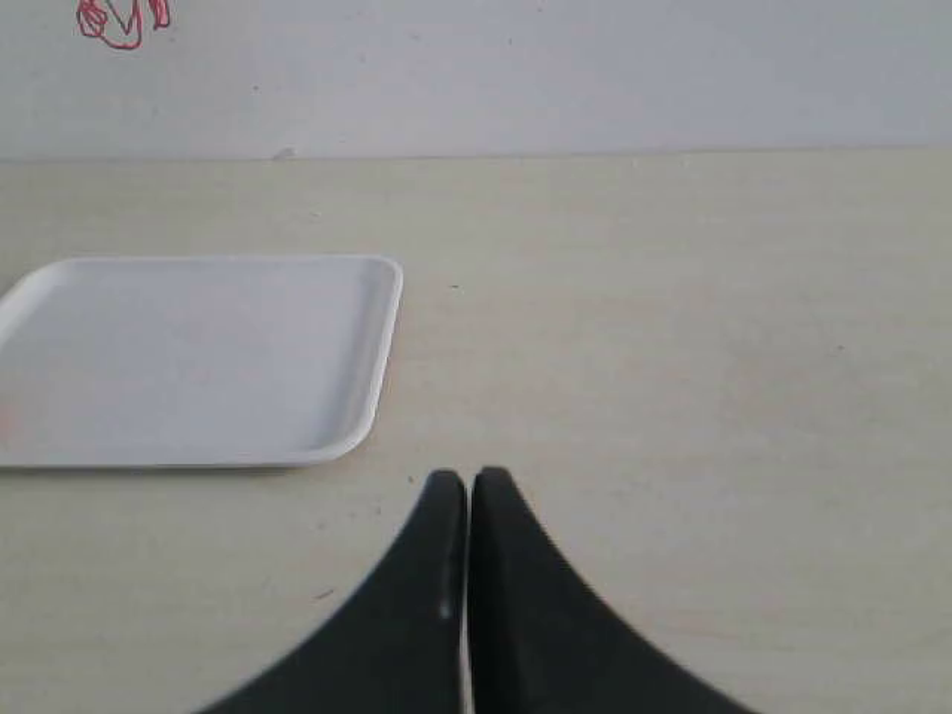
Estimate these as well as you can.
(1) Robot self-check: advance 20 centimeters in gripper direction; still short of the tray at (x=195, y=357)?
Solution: yep
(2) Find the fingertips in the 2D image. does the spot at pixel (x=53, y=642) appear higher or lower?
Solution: The spot at pixel (x=53, y=642) is lower in the 2D image.
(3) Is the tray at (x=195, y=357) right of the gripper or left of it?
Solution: Left, no doubt.
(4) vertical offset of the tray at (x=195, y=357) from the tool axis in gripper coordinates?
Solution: Shift 9.8 centimeters down.
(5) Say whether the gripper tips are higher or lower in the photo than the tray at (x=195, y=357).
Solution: The gripper tips are lower in the photo.
